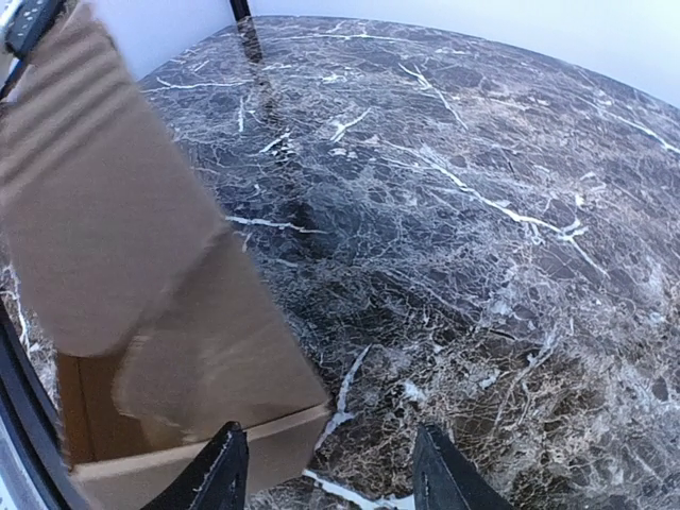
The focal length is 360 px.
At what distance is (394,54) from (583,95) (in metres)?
0.266

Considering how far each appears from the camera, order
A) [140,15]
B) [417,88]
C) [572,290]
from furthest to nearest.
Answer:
1. [140,15]
2. [417,88]
3. [572,290]

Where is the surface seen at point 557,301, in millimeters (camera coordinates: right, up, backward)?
(155, -31, -214)

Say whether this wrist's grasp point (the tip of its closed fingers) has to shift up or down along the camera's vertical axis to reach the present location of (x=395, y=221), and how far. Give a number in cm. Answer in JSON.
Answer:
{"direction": "up", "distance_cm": 7.8}

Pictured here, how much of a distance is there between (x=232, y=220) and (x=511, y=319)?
22.9cm

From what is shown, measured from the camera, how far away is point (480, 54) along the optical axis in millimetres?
435

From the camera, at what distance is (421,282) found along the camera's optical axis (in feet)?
0.784

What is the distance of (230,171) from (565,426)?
0.344 m

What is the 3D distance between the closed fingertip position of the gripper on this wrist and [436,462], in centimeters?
3.2

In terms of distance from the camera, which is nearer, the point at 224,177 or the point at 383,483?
the point at 383,483

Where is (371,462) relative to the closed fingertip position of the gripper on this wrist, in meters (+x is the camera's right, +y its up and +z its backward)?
(0.022, -0.061, -0.082)

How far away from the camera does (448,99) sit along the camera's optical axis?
0.367 metres

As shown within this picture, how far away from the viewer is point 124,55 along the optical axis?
0.563m

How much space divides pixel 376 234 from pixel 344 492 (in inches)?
6.96

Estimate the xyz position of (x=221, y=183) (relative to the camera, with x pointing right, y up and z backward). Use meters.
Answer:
(-0.103, 0.069, -0.330)

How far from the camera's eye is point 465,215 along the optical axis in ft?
0.877

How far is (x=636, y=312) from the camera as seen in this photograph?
0.195 m

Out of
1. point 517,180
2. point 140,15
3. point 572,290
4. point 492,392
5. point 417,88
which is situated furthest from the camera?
point 140,15

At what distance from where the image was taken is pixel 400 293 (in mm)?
236

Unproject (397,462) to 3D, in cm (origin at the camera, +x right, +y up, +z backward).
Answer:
(3.7, -11.2, -17.4)

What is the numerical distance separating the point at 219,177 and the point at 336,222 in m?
0.134

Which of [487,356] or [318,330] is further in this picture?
[318,330]

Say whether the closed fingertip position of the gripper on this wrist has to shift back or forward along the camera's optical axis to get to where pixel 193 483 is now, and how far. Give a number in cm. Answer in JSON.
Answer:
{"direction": "back", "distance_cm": 3.2}

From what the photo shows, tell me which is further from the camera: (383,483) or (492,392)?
(492,392)

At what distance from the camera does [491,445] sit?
0.170 metres

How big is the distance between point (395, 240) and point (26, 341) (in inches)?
13.57

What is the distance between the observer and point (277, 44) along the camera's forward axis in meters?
0.540
